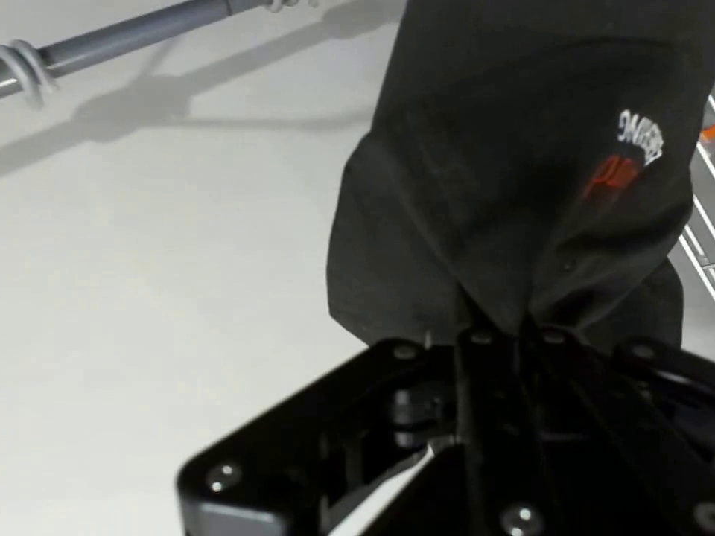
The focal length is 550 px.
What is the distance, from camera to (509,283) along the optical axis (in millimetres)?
144

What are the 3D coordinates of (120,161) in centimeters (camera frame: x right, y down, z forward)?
(-28.2, -12.8, 67.2)

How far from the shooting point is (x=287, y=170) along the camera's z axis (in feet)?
2.476

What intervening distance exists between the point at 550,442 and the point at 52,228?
2.120ft

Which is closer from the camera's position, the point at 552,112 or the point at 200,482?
the point at 200,482

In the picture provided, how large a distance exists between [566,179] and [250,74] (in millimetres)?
710

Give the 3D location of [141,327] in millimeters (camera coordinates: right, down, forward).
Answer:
(-240, 66, 628)

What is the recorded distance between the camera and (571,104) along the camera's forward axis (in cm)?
15.3

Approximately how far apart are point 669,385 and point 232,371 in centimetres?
59.0

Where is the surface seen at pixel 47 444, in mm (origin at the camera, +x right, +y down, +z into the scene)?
(-310, 177, 569)

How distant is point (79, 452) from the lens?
57.7 cm

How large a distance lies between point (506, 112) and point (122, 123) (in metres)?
0.640

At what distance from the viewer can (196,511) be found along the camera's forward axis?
0.080 meters

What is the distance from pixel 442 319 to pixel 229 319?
0.539 meters

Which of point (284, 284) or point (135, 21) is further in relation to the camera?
point (284, 284)

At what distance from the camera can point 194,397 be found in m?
0.629

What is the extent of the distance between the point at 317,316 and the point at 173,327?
0.568 ft

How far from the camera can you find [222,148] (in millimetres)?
728

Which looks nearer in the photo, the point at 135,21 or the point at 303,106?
the point at 135,21

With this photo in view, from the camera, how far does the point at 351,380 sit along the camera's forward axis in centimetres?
11.0

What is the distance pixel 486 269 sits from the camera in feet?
0.480

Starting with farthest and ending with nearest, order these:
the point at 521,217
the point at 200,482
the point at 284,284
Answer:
the point at 284,284 → the point at 521,217 → the point at 200,482

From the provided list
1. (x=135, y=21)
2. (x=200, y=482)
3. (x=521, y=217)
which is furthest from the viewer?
(x=135, y=21)
